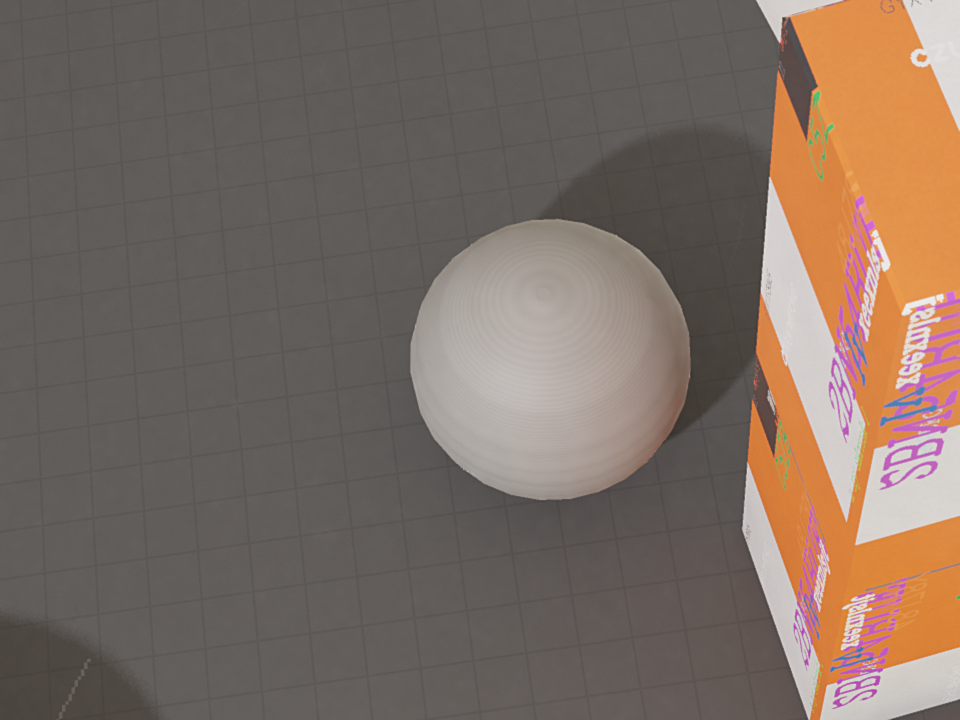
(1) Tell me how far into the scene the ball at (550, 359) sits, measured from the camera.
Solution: Approx. 430 mm
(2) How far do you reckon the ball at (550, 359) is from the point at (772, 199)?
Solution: Approx. 96 mm
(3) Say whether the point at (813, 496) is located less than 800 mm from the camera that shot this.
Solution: Yep
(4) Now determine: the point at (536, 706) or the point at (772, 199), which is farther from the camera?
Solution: The point at (536, 706)
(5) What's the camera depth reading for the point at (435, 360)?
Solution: Approx. 442 mm
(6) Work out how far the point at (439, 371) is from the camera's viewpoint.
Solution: Approx. 441 mm
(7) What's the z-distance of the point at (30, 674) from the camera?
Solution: Approx. 467 mm
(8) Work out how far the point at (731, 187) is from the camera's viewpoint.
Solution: Approx. 505 mm
